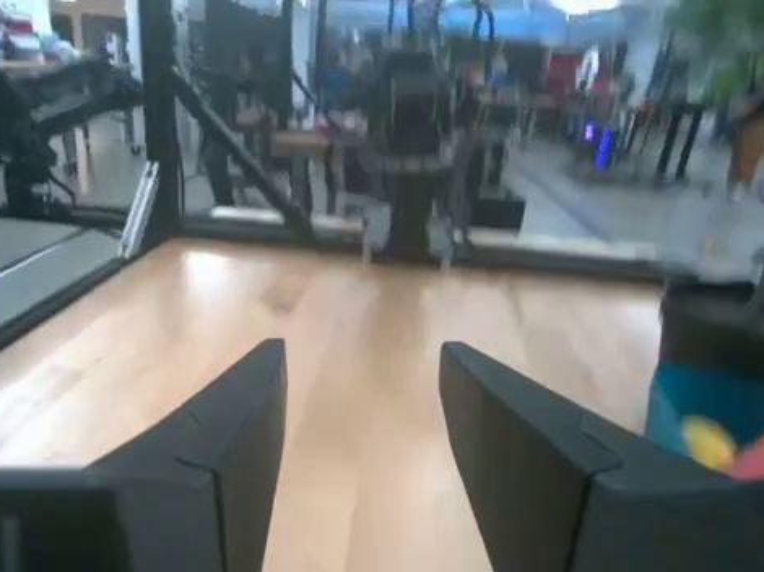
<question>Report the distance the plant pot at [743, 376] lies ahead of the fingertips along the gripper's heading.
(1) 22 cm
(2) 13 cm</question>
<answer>(1) 22 cm</answer>
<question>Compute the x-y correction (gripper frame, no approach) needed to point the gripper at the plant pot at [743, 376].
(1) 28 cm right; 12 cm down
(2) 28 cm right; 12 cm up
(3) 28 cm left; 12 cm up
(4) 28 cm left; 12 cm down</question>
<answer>(1) 28 cm right; 12 cm down</answer>
